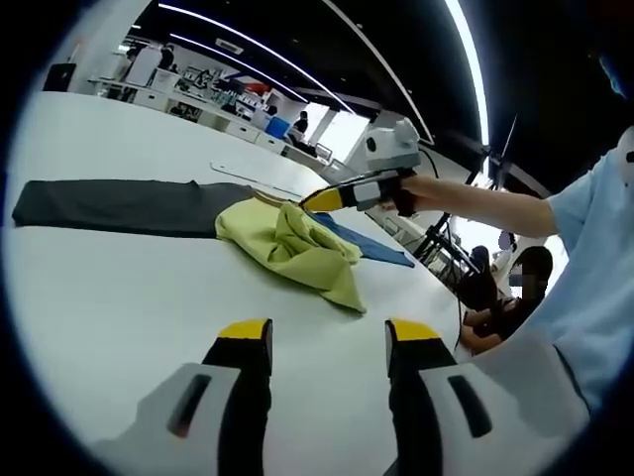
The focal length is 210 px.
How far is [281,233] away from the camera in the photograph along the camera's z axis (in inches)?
10.89

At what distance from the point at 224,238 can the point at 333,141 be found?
18.870 ft

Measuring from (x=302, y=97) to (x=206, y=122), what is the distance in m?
3.381

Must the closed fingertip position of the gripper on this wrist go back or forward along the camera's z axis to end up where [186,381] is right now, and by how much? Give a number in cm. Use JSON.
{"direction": "back", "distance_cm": 7.8}

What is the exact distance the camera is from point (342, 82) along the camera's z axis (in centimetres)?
398.6

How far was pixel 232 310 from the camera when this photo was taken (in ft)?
0.540

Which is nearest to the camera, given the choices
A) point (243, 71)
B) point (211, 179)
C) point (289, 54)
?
point (211, 179)

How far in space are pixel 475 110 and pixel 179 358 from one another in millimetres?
3693

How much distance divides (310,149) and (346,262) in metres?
2.874

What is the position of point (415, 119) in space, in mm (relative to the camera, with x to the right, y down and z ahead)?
(1937, -2465, 3798)

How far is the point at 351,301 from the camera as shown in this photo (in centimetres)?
25.8

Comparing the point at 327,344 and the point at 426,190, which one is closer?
the point at 327,344

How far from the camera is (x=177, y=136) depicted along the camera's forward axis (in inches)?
18.45

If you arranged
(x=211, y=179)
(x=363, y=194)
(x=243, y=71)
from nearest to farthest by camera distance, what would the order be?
(x=363, y=194)
(x=211, y=179)
(x=243, y=71)

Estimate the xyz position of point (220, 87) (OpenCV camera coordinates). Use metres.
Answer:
(-2.936, -3.972, 4.163)

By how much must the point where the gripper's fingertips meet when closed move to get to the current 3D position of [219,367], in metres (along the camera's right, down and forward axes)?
(-0.039, 0.001, -0.065)

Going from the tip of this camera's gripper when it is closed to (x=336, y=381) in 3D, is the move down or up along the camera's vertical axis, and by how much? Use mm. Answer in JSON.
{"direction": "down", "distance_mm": 85}

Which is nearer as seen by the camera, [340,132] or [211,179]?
[211,179]

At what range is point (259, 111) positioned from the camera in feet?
8.402

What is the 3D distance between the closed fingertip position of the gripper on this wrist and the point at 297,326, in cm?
8.7

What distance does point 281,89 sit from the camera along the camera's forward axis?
17.677 ft

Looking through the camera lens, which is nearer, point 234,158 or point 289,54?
point 234,158

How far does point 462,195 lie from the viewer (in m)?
0.280

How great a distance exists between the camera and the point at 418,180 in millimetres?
281

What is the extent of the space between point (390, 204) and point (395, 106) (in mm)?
4626

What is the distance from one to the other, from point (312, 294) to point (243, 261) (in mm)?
95

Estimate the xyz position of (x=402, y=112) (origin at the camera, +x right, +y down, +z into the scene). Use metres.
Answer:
(1.668, -2.636, 3.847)
